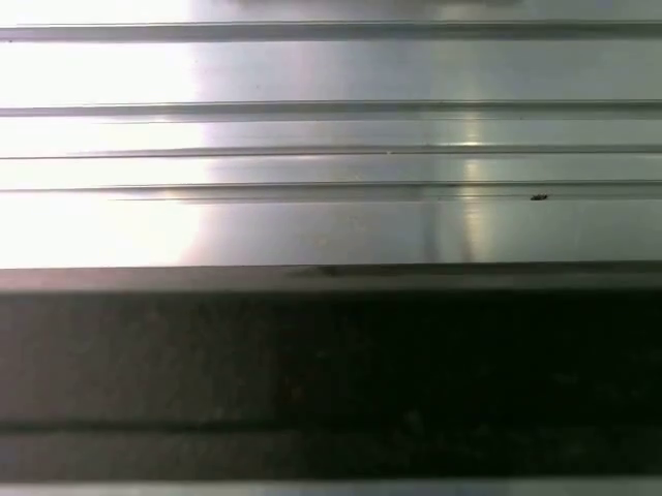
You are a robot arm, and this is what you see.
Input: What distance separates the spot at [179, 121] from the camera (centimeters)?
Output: 20.1 cm
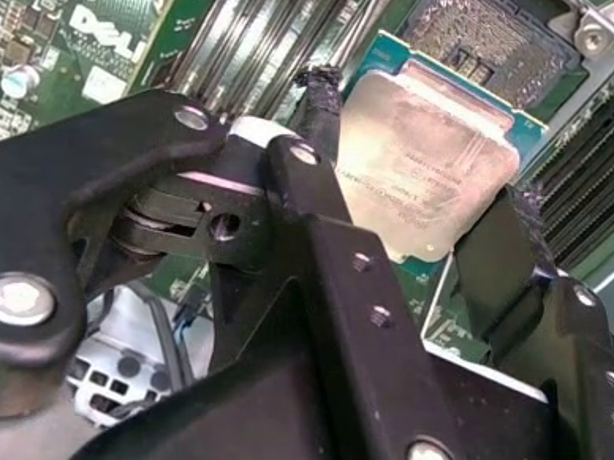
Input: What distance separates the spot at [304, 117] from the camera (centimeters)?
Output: 13.3 cm
